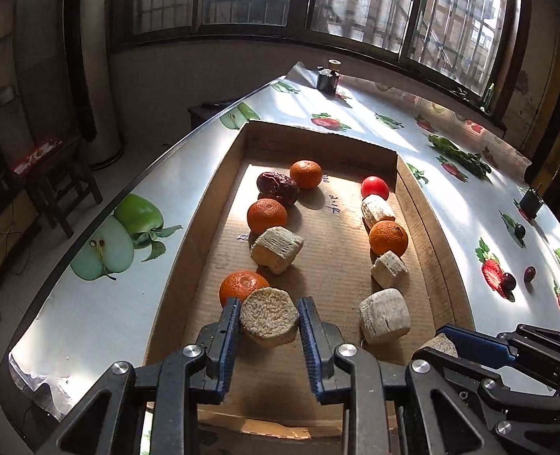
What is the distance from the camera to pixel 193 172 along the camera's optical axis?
239 mm

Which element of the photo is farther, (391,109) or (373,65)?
(373,65)

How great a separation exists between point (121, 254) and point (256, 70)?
4.506 ft

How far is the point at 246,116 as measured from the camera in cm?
35.2

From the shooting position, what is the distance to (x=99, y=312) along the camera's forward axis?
0.13 m

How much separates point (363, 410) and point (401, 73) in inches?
56.13

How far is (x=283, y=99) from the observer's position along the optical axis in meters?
0.47

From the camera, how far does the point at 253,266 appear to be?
0.18m

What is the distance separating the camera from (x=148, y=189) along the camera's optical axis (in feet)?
0.65

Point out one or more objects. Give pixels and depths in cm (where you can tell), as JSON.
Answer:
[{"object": "orange", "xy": [241, 286], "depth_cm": 14.0}, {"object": "glossy fruit-print cloth", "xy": [490, 211]}, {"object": "red tomato", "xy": [375, 187], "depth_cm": 23.6}, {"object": "beige chunk", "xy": [269, 317], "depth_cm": 10.5}, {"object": "dark red date", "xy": [277, 187], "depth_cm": 21.5}, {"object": "shallow cardboard tray", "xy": [192, 250], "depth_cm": 15.6}]

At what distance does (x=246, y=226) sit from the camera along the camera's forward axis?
208 millimetres

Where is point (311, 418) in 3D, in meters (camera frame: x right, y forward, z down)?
(0.020, 0.113, 0.113)

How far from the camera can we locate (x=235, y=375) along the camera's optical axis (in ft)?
0.41

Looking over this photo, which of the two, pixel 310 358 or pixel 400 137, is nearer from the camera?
pixel 310 358

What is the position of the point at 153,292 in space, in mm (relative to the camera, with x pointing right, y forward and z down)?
(-90, 153, 46)

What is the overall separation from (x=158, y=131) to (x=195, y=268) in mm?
1823

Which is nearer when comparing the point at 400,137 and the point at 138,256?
the point at 138,256

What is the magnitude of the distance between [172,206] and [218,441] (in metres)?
0.19
